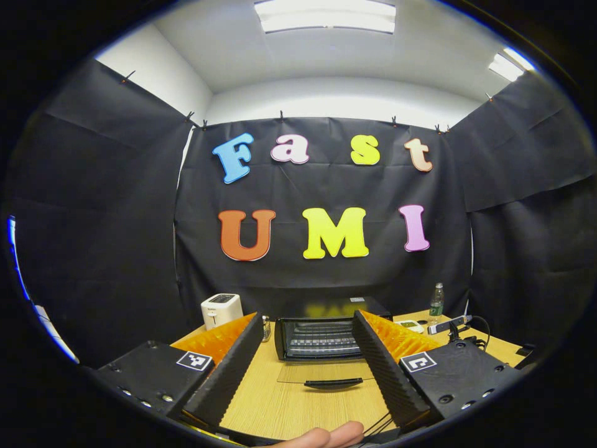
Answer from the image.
Q: How much distance separates the camera from the oven near <318, 337>, in meters? Number only.
A: 0.615
Q: Is the spot at pixel <251, 89> more in the foreground than the white toaster near <221, 309>?
A: no
Q: Need depth of the spot at pixel <201, 247> from the camera. I need it in meters. Number only.
A: 1.044
